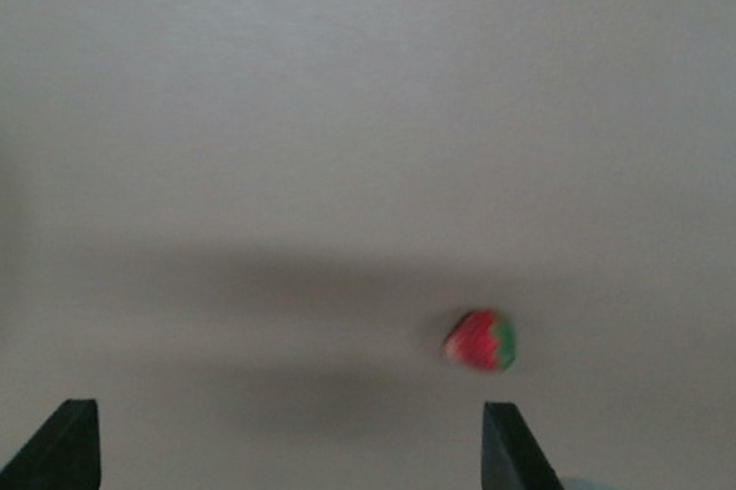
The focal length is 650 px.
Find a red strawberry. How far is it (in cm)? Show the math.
Location: (482, 343)
Edges: (445, 340), (514, 340)
Span in the image = 514 - 445 = 69 px
True span ≈ 3.4 cm
Depth = focal length * true span / span in the image = 650 * 3.4 / 69 = 32.0 cm
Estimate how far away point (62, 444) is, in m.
0.13
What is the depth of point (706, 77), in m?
0.34
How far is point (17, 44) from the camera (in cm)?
32.6
